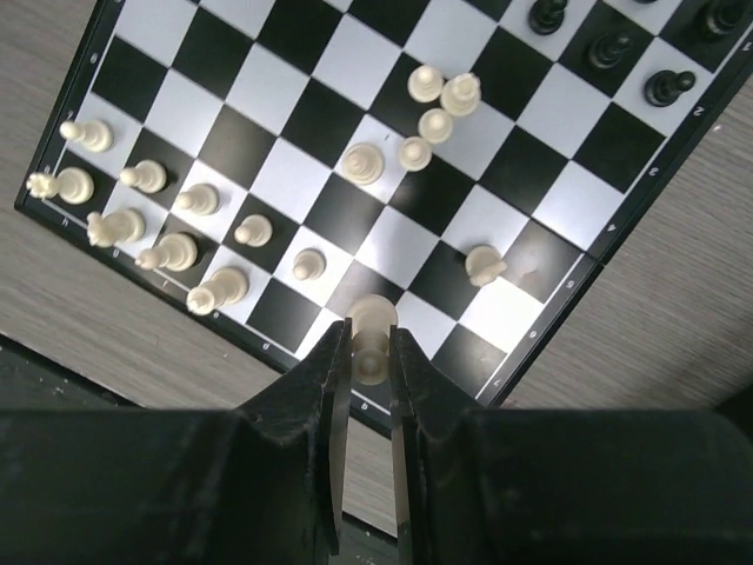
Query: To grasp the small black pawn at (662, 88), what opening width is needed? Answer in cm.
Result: 1.4
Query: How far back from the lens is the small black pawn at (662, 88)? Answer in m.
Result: 0.199
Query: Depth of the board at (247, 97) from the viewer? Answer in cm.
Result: 22.3
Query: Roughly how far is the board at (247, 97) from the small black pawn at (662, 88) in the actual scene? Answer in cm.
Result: 18.9
